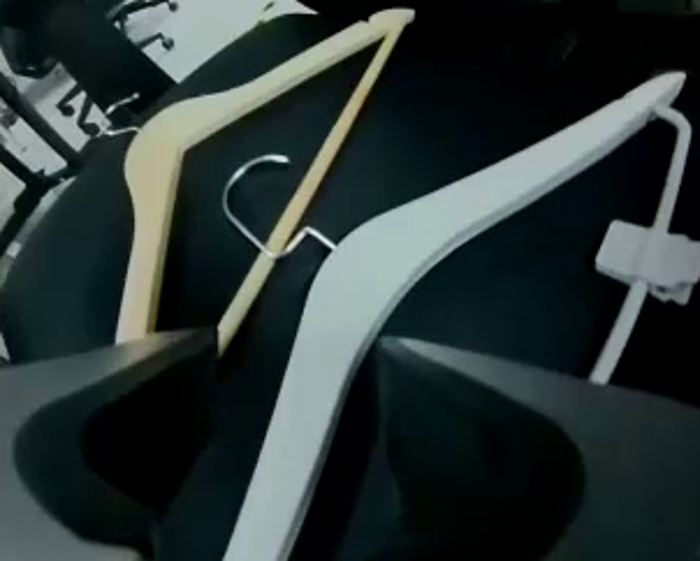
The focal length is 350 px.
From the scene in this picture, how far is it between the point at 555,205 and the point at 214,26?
5.910 ft

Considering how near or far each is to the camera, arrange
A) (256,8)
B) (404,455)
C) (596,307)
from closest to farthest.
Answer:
(404,455)
(596,307)
(256,8)

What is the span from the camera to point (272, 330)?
194mm

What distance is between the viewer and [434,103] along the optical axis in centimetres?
23.2

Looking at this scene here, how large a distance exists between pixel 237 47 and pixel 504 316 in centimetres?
33.4

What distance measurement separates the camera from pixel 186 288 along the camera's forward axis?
0.668ft

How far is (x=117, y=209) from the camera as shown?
0.229 m

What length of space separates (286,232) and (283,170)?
0.049 metres

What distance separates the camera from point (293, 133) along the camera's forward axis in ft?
0.780

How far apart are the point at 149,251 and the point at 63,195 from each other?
13.1 centimetres

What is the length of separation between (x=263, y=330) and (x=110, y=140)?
22.9 centimetres

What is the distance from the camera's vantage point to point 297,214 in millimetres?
214

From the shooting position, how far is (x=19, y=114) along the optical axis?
64.5cm

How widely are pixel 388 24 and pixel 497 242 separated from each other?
0.232 m

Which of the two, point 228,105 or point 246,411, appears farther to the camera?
point 228,105

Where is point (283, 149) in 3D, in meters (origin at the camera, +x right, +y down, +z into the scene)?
(-0.046, -0.091, 0.233)

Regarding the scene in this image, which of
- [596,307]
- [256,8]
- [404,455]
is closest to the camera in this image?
[404,455]

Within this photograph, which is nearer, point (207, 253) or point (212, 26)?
point (207, 253)

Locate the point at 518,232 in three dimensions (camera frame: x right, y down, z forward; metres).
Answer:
(0.092, -0.022, 0.187)

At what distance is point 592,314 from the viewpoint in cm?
17.2

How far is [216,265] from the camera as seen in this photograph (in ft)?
0.680

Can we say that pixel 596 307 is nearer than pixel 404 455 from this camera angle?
No

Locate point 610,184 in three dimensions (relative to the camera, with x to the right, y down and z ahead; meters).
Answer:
(0.158, -0.046, 0.186)
